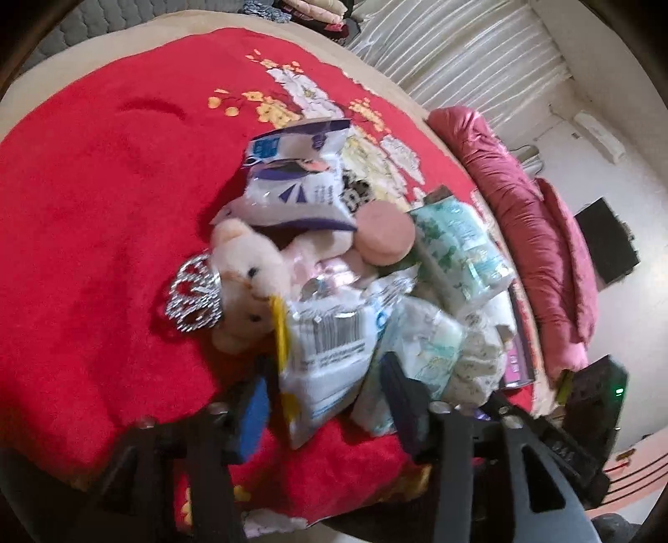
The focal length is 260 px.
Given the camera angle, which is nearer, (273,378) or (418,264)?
(273,378)

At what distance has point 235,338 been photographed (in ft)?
0.35

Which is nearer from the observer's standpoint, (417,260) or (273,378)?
(273,378)

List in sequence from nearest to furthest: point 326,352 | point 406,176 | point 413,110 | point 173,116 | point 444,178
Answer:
1. point 326,352
2. point 173,116
3. point 406,176
4. point 444,178
5. point 413,110

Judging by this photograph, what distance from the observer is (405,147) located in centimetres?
44.4

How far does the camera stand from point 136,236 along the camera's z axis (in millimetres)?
97

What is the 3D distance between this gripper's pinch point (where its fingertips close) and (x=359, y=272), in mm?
50

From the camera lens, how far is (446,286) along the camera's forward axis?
0.445ft

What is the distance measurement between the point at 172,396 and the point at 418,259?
0.496ft

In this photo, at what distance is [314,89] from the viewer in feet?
1.10

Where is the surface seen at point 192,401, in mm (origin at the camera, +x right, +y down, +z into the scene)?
(-59, 46, 90)

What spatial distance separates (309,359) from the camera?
0.09 m

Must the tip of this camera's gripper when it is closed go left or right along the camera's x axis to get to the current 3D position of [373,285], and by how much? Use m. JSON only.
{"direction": "right", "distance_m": 0.021}

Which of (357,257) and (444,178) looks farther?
(444,178)

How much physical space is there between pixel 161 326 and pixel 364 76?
3.456 ft

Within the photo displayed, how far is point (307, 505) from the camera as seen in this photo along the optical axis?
0.345ft

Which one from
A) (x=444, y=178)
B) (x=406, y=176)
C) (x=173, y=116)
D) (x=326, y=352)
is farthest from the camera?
(x=444, y=178)

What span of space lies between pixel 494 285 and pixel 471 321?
2.9 centimetres

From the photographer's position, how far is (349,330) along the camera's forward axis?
9.7 cm

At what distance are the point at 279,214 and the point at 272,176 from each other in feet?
0.07

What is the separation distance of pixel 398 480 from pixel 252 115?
0.33m

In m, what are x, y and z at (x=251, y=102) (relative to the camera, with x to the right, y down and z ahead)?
(-0.082, -0.194, 0.200)

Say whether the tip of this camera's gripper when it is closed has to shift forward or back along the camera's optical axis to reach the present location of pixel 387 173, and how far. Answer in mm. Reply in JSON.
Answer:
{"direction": "forward", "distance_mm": 186}

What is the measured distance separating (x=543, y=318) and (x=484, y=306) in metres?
0.72

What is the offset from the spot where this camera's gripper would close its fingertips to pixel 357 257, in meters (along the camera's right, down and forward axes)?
(0.015, -0.054, 0.013)

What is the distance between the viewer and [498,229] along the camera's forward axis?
0.83 m

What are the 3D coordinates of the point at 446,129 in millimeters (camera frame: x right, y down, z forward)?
(526, -743, 914)
